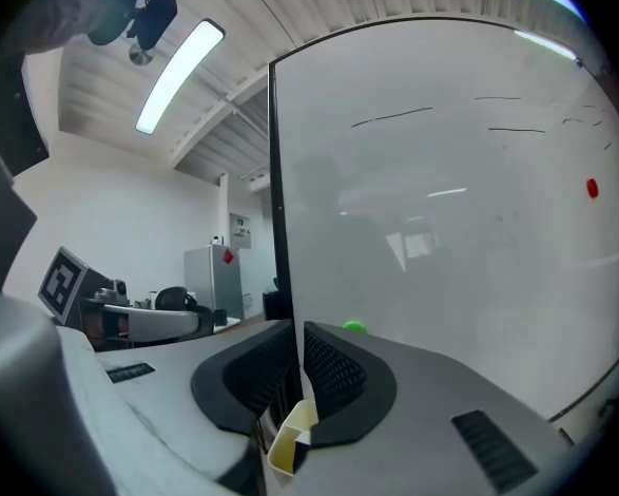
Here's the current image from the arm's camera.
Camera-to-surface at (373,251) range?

0.2 m.

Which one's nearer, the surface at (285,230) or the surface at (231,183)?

The surface at (285,230).

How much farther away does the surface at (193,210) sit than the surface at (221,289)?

0.4 m.

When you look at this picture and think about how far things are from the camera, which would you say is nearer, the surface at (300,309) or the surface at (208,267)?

The surface at (300,309).

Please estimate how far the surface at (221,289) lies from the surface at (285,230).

2.3 m.

